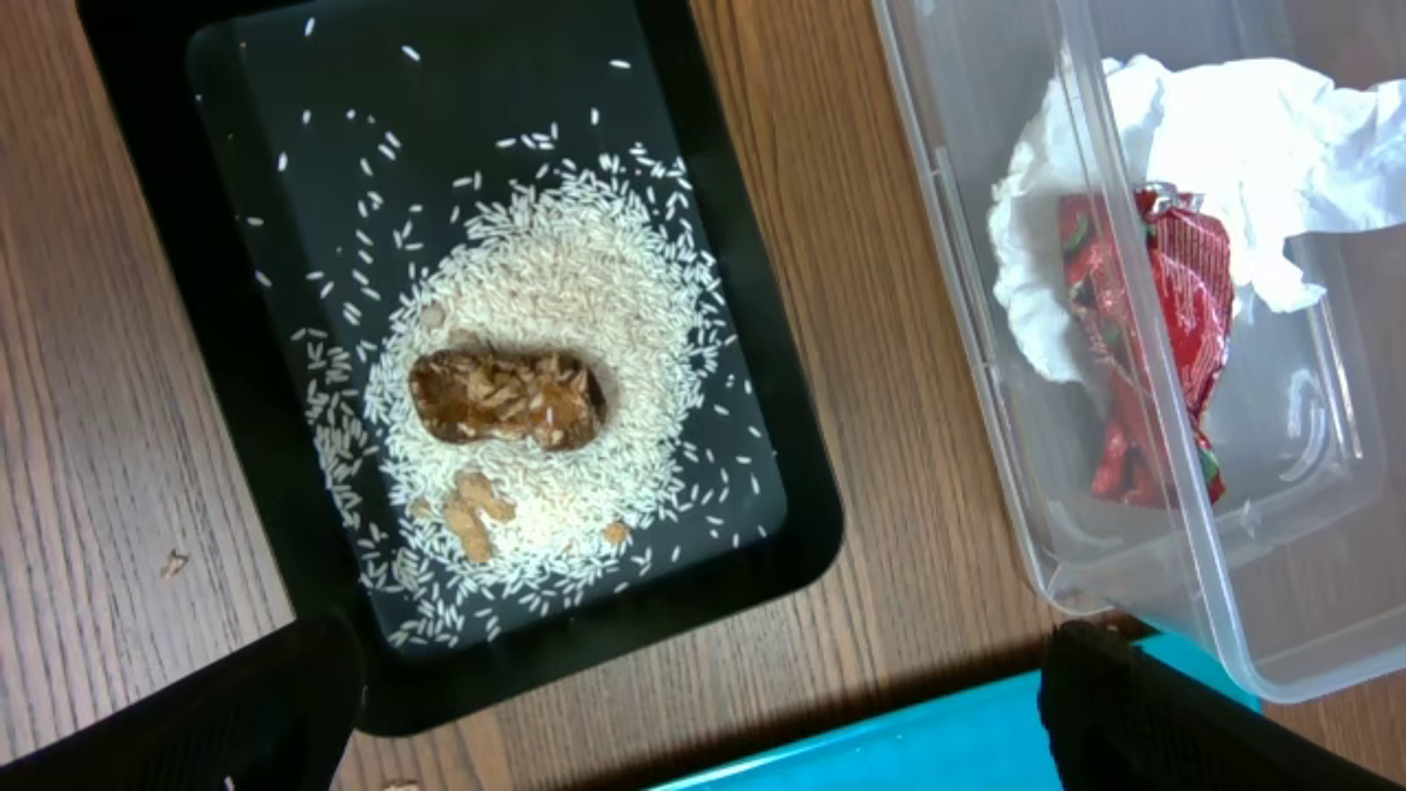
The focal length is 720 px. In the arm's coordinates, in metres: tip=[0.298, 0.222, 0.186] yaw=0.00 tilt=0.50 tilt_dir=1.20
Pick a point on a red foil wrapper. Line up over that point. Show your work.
Red foil wrapper: pixel (1189, 242)
Spot straight below the gripper: (606, 485)
Error right in the picture ≈ 0.208 m
Error up in the picture ≈ 0.094 m
Picture right, in the arm's axes = (cos(yaw), sin(yaw)) = (cos(0.00), sin(0.00)) = (1.000, 0.000)
Picture up, in the arm's axes = (-sin(yaw), cos(yaw)) = (0.000, 1.000)
Move = error right · picture right + error up · picture up = 0.208 · (1.000, 0.000) + 0.094 · (0.000, 1.000) = (0.208, 0.094) m
New position = tip + move = (0.298, 0.222) + (0.208, 0.094) = (0.506, 0.316) m
Length of the move = √(0.208² + 0.094²) = 0.228 m
Already lined up (within 0.02 m)? 0.228 ≥ 0.02, so no
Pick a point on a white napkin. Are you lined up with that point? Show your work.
White napkin: pixel (1242, 130)
Spot straight below the gripper: (606, 485)
Error right in the picture ≈ 0.259 m
Error up in the picture ≈ 0.150 m
Picture right, in the arm's axes = (cos(yaw), sin(yaw)) = (cos(0.00), sin(0.00)) = (1.000, 0.000)
Picture up, in the arm's axes = (-sin(yaw), cos(yaw)) = (0.000, 1.000)
Move = error right · picture right + error up · picture up = 0.259 · (1.000, 0.000) + 0.150 · (0.000, 1.000) = (0.259, 0.150) m
New position = tip + move = (0.298, 0.222) + (0.259, 0.150) = (0.557, 0.372) m
Length of the move = √(0.259² + 0.150²) = 0.299 m
Lined up (within 0.02 m)? 0.299 ≥ 0.02, so no
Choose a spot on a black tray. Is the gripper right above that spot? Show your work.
Black tray: pixel (154, 40)
Spot straight below the gripper: (606, 485)
Error right in the picture ≈ -0.157 m
Error up in the picture ≈ 0.154 m
Picture right, in the arm's axes = (cos(yaw), sin(yaw)) = (cos(0.00), sin(0.00)) = (1.000, 0.000)
Picture up, in the arm's axes = (-sin(yaw), cos(yaw)) = (0.000, 1.000)
Move = error right · picture right + error up · picture up = -0.157 · (1.000, 0.000) + 0.154 · (0.000, 1.000) = (-0.157, 0.154) m
New position = tip + move = (0.298, 0.222) + (-0.157, 0.154) = (0.141, 0.376) m
Length of the move = √((-0.157)² + 0.154²) = 0.220 m
Lined up (within 0.02 m)? 0.220 ≥ 0.02, so no
